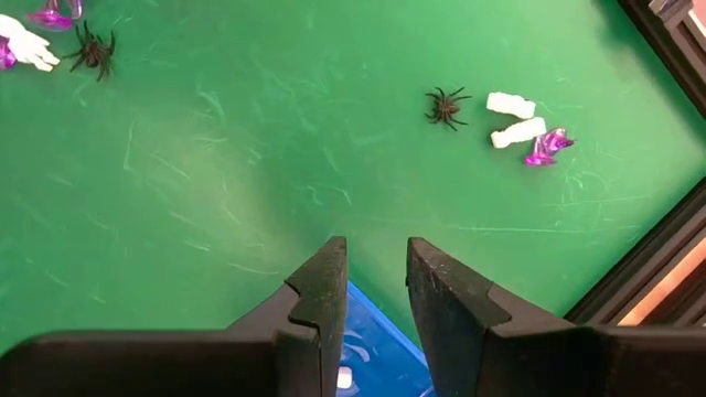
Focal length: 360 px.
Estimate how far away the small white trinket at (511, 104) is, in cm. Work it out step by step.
Actual size ~ 3.5 cm
Opposite edges: (487, 98), (534, 110)
Size in the image = sqrt((534 - 487)**2 + (110 - 98)**2) = 49 px
Depth = focal length * actual size / size in the image = 360 * 3.5 / 49 = 25.7 cm
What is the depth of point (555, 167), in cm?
26.4
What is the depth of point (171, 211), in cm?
23.8
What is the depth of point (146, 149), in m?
0.233
